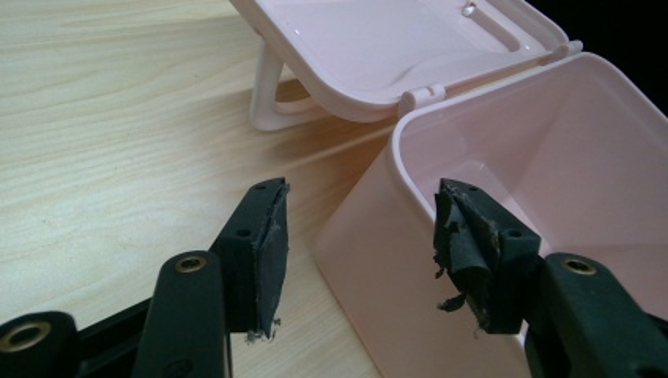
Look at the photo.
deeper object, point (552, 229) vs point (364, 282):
point (552, 229)
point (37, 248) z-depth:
184 mm
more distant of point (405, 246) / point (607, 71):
point (607, 71)
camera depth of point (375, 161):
152 mm
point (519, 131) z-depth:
285 mm
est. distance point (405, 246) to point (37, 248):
196 mm
